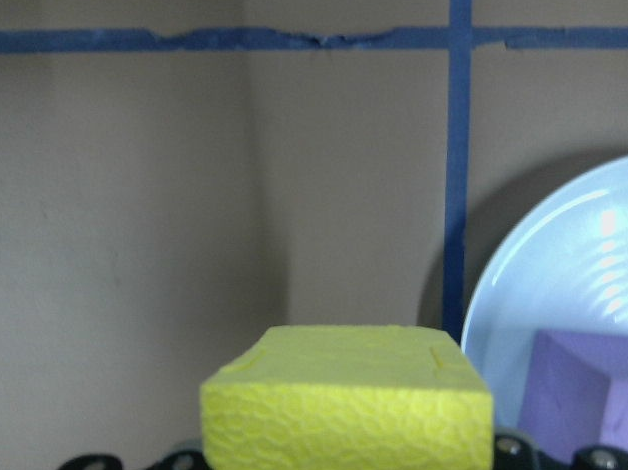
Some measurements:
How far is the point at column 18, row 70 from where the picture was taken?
Approx. 206 mm.

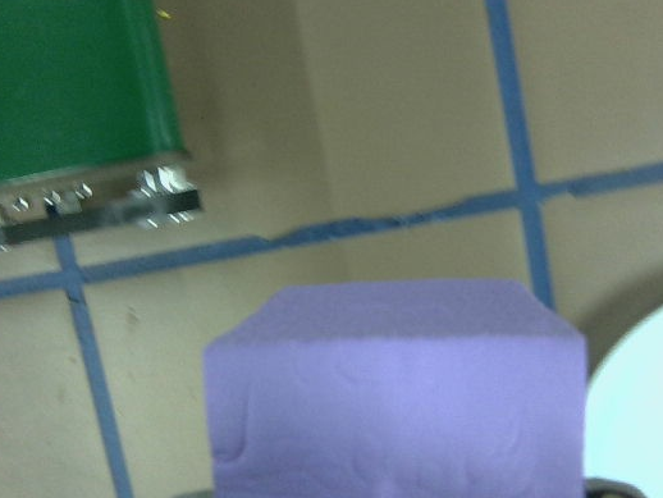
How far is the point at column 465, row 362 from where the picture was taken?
Approx. 101 mm.

